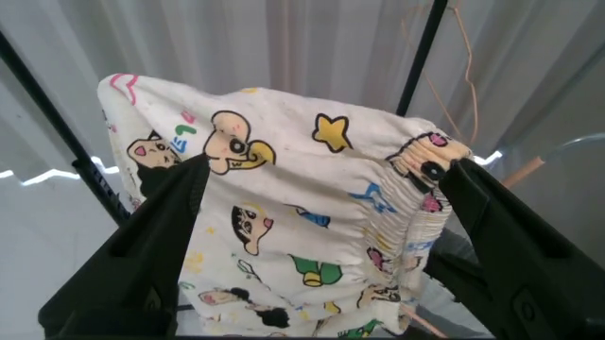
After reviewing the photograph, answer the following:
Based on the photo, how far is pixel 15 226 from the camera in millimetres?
1287

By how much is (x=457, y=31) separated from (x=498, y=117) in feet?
1.719

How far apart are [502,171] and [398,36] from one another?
1061mm

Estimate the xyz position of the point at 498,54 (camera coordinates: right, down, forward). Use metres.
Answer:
(0.657, -0.393, 1.018)

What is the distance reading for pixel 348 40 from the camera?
91.7 centimetres

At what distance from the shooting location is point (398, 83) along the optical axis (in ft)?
3.452

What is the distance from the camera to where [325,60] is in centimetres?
95.9

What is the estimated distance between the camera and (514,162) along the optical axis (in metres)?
1.525

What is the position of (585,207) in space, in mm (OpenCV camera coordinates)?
(1153, 145, 1241)

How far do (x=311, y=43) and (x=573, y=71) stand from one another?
3.551 feet

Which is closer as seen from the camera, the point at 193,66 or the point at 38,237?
the point at 193,66

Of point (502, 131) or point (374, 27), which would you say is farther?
point (502, 131)

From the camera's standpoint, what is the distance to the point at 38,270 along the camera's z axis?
119.0 centimetres

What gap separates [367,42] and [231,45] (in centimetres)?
40.6

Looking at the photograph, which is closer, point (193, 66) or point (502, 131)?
point (193, 66)

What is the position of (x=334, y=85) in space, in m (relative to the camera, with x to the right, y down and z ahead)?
(0.108, -0.289, 1.028)

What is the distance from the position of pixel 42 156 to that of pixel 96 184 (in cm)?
70.5

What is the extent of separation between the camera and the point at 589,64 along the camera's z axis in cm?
121.1

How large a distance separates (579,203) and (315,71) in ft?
4.027

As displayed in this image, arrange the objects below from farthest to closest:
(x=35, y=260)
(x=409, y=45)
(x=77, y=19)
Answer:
1. (x=35, y=260)
2. (x=409, y=45)
3. (x=77, y=19)

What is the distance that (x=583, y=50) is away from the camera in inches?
44.35

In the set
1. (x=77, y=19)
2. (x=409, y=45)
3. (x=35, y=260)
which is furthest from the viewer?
(x=35, y=260)

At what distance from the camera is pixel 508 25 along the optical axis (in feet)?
3.135
